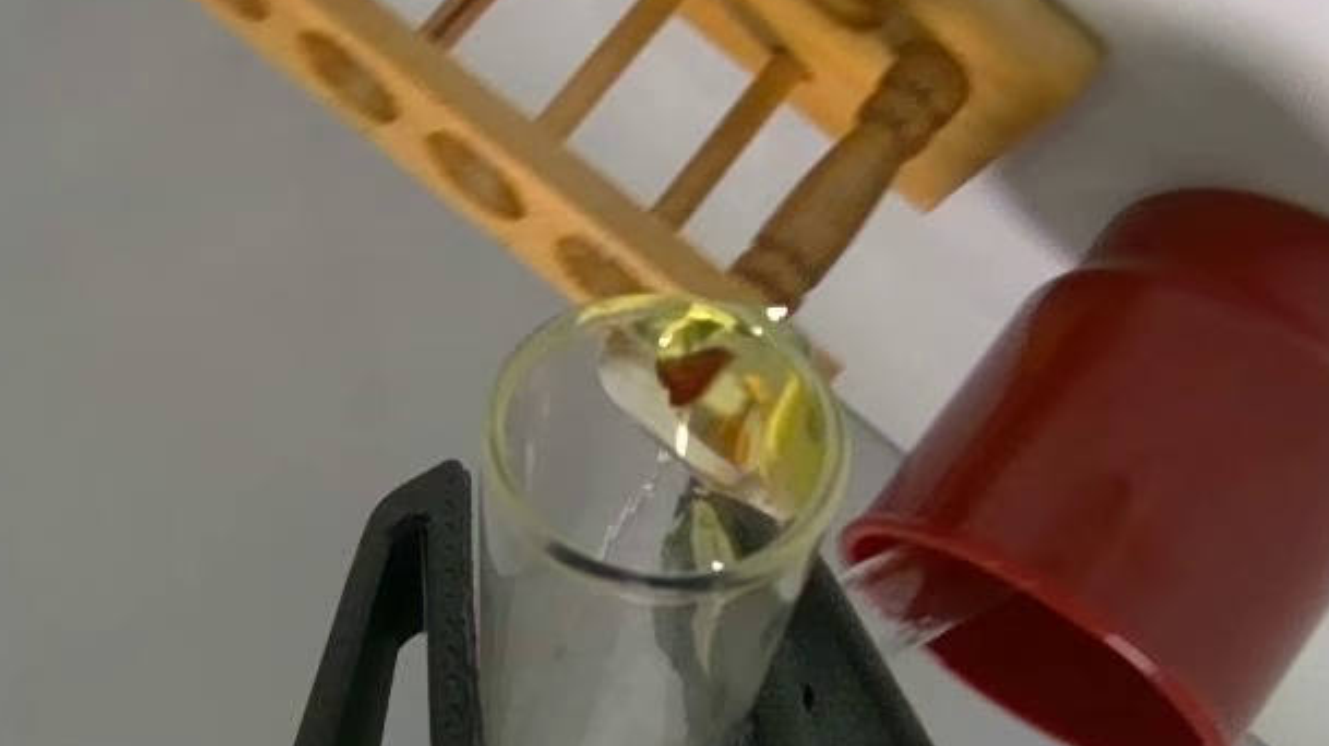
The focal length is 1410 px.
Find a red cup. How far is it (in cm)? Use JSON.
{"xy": [1135, 504], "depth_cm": 23.5}
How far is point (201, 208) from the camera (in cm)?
44.8
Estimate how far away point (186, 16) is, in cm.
45.2
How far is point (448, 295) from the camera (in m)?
0.456
